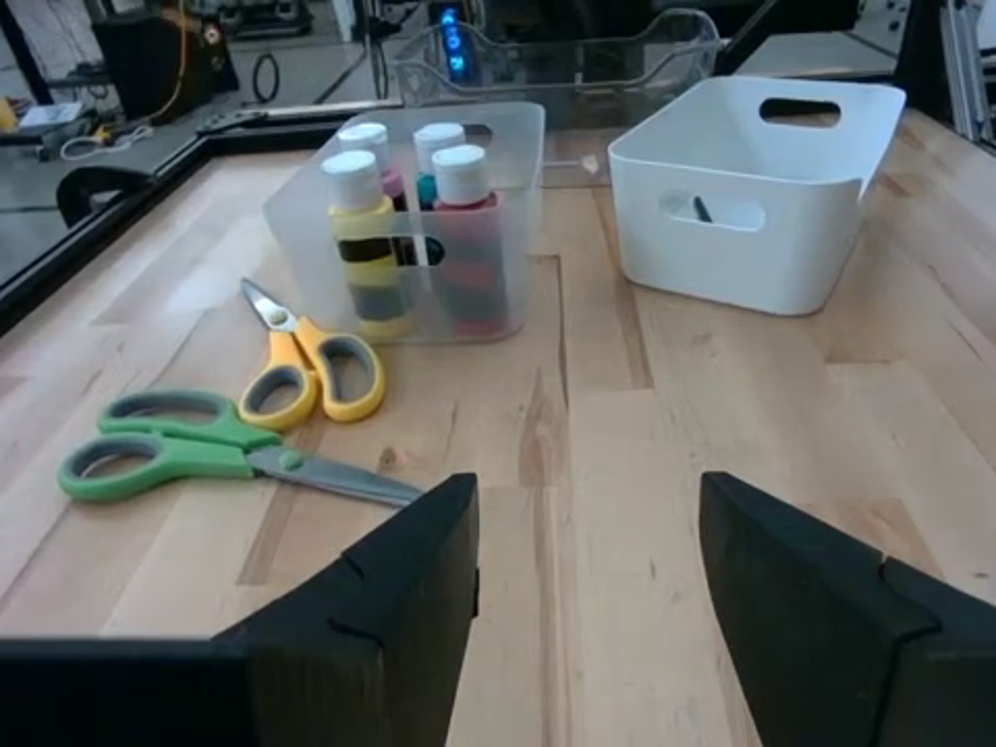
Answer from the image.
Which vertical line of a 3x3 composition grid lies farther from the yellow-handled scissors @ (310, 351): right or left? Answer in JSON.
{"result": "right"}

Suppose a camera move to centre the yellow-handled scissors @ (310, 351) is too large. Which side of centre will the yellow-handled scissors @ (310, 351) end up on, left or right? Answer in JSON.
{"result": "right"}

